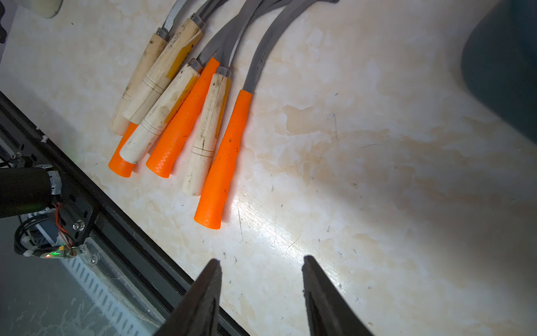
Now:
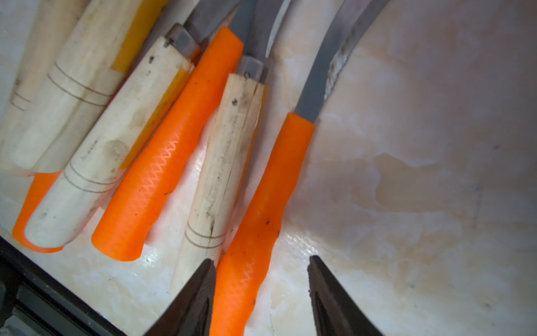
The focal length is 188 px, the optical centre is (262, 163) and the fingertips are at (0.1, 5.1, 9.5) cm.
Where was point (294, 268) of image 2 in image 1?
[250, 176]
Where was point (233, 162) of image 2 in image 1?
[213, 110]
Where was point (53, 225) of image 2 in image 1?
[132, 147]
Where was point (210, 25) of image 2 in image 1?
[206, 58]
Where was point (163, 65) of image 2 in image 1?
[186, 73]
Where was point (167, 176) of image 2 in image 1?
[185, 126]
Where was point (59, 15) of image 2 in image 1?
[147, 60]
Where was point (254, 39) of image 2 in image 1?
[223, 60]
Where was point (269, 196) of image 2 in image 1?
[231, 128]
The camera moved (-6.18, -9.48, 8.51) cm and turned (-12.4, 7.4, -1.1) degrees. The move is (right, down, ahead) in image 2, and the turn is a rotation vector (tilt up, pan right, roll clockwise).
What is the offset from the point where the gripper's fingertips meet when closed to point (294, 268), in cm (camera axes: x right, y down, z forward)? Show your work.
Match in image 1: (250, 176)
Lens distortion: small
With the camera's turn undone = (250, 176) rotated by (12.4, -7.4, 1.1) degrees = (225, 134)
Parallax in y = 134 - 268 = -134 px
Pixels from centre = 134 - 163 = -29 px
Depth = (focal length * move down - pixels from centre * move ahead) / parallax = (188 * (-9.48) - (-29) * 8.51) / (-134) = (-1782.24 - (-246.79)) / (-134) = -1535.45 / (-134) = 11.5 cm
Right of the camera ~ 1.9 cm
Down from the camera ~ 6.0 cm
Offset = (right, down, depth) - fingertips = (1.9, 6.0, 11.5) - (0.1, 5.1, 9.5) = (1.8, 0.9, 2.0) cm
Between the fingers? maybe
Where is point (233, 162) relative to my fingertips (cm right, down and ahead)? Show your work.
Match in image 1: (213, 110)
Lens distortion: small, but non-square pixels can throw off triangulation
Depth ~ 9.7 cm
Right of the camera = (x - centre x) * depth / focal length = (233 - 262) * 9.7 / 188 = -1.5 cm
Down from the camera = (y - centre y) * depth / focal length = (162 - 163) * 9.7 / 188 = -0.1 cm
Offset = (right, down, depth) - fingertips = (-1.5, -0.1, 9.7) - (0.1, 5.1, 9.5) = (-1.6, -5.2, 0.2) cm
Between the fingers? no
